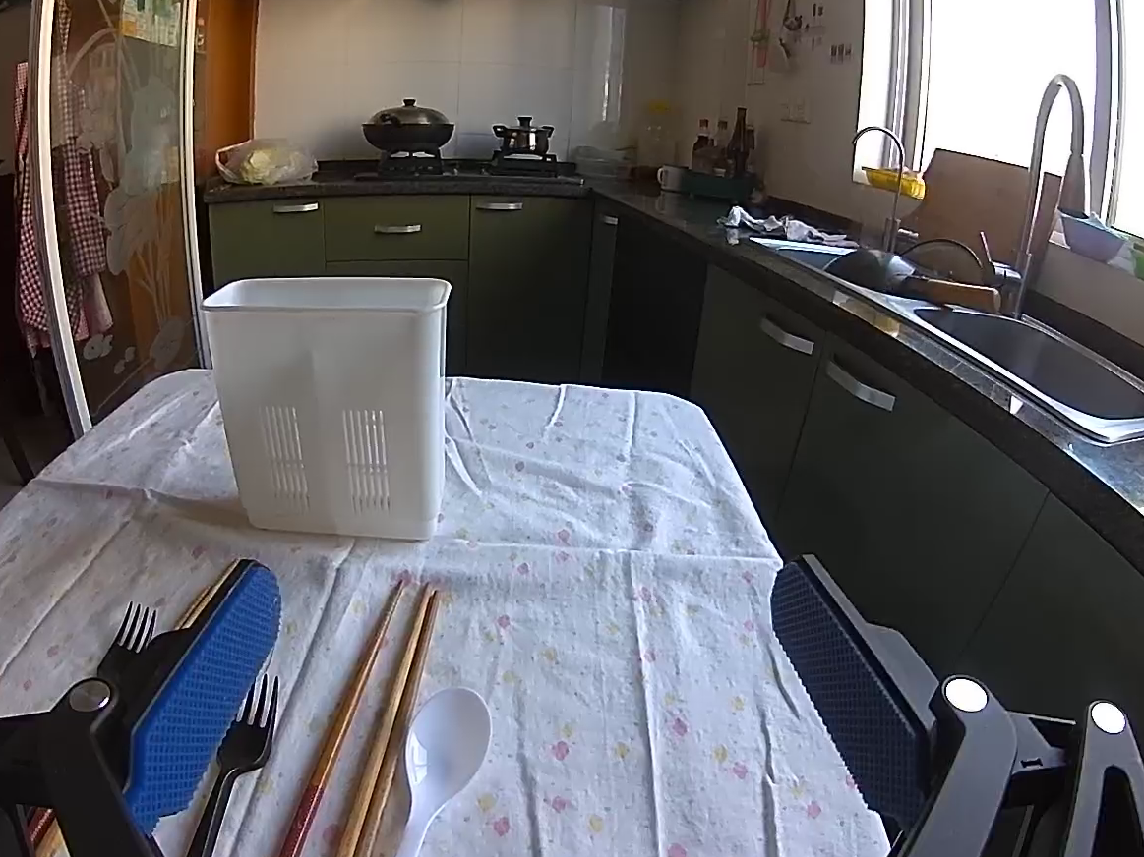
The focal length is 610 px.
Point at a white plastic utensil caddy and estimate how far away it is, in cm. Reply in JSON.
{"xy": [329, 368], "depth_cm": 33.0}
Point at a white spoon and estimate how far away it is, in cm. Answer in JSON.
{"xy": [450, 735], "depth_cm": 24.8}
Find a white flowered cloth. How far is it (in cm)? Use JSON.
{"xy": [662, 837], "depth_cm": 20.6}
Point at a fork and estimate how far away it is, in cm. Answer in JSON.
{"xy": [247, 744], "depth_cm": 23.1}
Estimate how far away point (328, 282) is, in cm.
37.0
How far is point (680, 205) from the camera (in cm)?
161.7
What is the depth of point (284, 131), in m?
2.158
